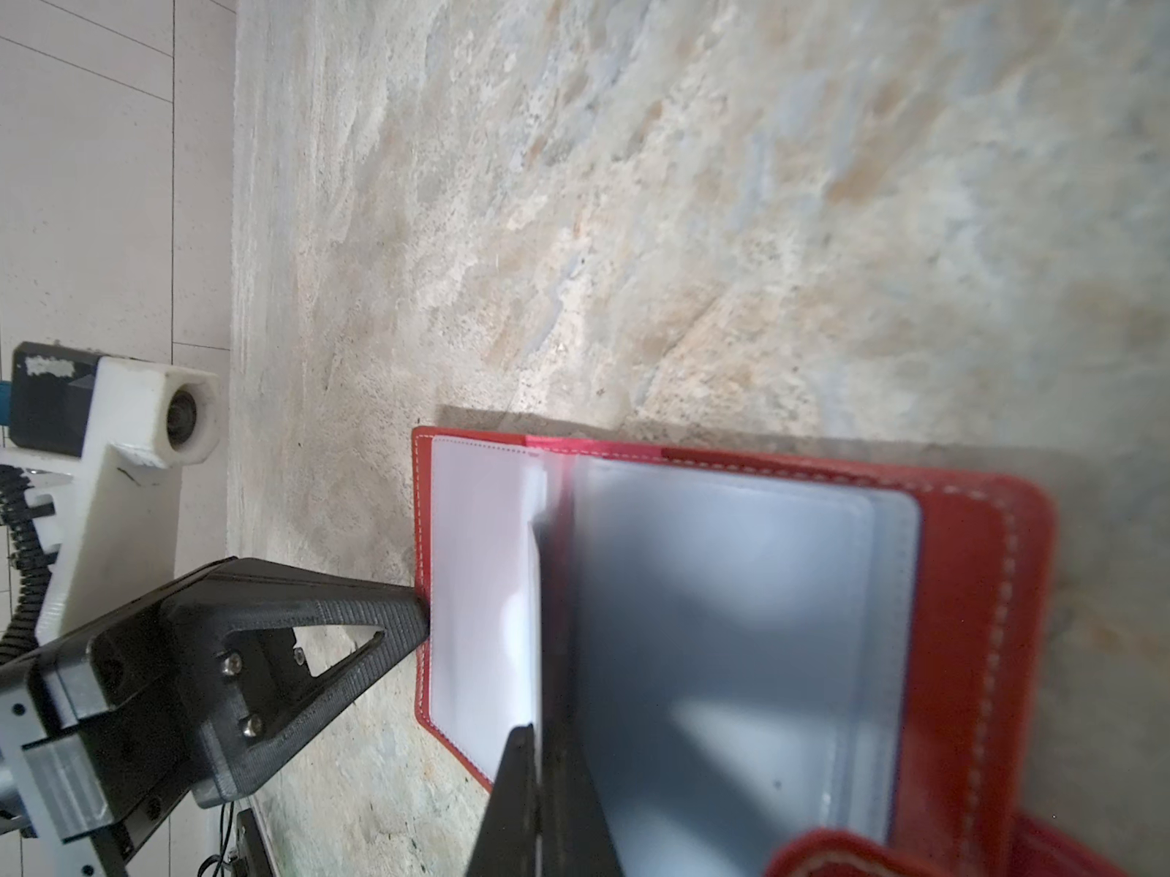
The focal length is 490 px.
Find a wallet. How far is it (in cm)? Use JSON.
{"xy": [808, 607], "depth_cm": 8.3}
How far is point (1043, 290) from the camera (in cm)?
6.3
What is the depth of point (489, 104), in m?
0.155
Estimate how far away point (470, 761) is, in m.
0.162
